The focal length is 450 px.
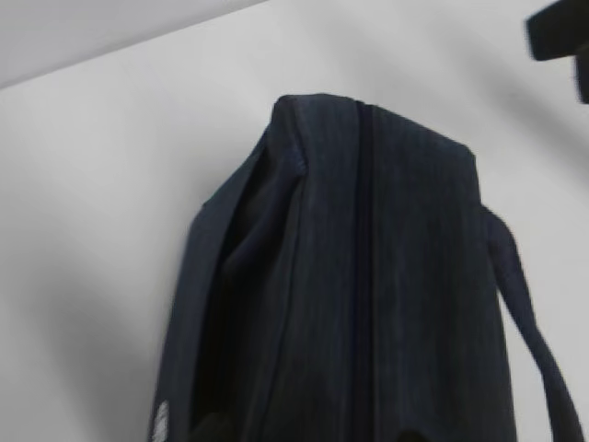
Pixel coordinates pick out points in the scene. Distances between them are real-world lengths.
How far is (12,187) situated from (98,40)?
13.7cm

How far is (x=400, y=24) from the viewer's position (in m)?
0.486

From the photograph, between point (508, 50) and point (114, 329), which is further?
point (508, 50)

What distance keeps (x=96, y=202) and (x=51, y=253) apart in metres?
0.048

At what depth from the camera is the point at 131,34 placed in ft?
1.285

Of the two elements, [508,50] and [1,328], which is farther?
[508,50]

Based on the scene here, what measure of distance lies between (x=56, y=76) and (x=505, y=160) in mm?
411

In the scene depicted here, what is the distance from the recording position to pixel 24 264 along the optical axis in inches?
12.83

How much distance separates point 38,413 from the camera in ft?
0.967

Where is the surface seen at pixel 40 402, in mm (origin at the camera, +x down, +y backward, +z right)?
(128, -297, -166)

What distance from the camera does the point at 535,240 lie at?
0.413 m

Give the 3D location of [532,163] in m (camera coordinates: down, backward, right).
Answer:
(-0.042, -0.446, 0.232)

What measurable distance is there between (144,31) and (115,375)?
0.281 metres

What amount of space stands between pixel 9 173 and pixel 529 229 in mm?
438

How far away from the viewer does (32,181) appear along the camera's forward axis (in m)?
0.345

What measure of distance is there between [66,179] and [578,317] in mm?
436

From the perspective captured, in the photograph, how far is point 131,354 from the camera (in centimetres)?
31.7

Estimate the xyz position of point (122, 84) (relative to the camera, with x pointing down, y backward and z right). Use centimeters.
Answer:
(-10.3, -38.7, -14.6)

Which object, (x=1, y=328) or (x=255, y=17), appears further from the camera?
(x=255, y=17)

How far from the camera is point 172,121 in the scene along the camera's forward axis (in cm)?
38.5

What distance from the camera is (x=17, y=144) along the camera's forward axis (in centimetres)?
35.2
